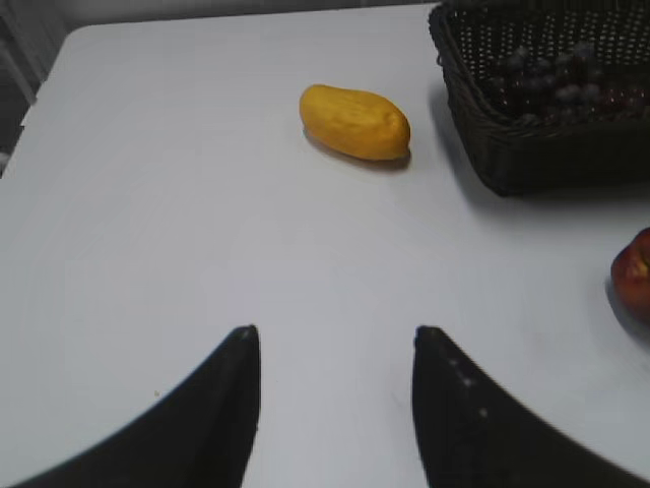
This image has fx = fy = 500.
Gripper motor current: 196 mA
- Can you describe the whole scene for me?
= A white tabletop holds a yellow, oblong fruit near the back and a dark woven basket with dark grapes in it at the upper right. A round red fruit is partly cut off at the right edge. Two dark gripper fingers reach in from the bottom of the view.
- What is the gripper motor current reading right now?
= The gripper motor current is 196 mA.
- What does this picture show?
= It shows a robot gripper's view of a white table with a yellow fruit, a red fruit and a dark basket of grapes.
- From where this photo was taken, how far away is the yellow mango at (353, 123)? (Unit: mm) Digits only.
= 461
